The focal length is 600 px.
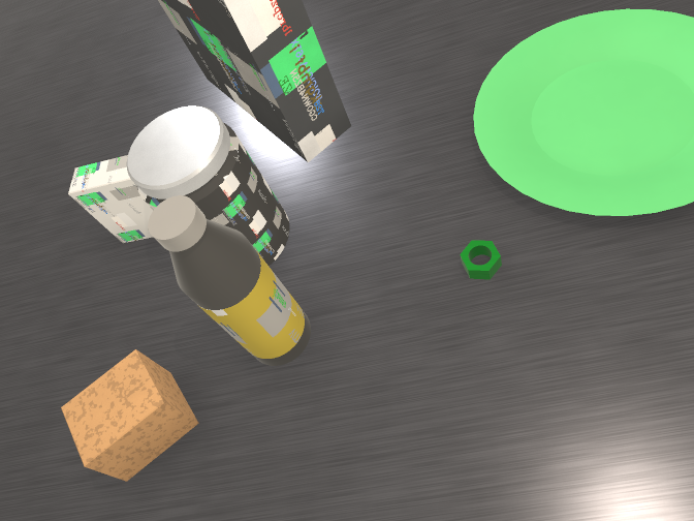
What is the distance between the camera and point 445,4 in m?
0.617

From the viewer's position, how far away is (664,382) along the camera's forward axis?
1.239 ft

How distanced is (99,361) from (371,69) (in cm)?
37.4

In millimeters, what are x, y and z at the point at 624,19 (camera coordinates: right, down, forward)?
(238, -207, 518)

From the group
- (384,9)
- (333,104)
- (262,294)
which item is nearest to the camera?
(262,294)

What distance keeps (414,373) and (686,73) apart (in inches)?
12.80

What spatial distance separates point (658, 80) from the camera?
0.490 metres

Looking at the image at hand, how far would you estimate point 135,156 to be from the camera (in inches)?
16.88

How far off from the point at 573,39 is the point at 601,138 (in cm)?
10.8

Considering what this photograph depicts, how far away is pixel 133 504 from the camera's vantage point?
1.426 ft

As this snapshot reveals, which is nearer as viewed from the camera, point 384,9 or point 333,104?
point 333,104

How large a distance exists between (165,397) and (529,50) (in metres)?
0.419

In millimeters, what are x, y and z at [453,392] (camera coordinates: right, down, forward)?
(73, 90, 411)

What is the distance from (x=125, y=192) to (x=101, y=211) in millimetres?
38

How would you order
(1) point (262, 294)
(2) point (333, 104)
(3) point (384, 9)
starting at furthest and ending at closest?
(3) point (384, 9), (2) point (333, 104), (1) point (262, 294)

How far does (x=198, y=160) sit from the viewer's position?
16.05 inches

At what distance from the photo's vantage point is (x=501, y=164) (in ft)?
1.562

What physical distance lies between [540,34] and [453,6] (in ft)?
0.378

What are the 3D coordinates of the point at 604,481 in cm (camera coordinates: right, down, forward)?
(15.3, 13.1, 35.9)

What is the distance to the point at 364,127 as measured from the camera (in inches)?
22.09

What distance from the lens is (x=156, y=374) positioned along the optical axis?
443mm
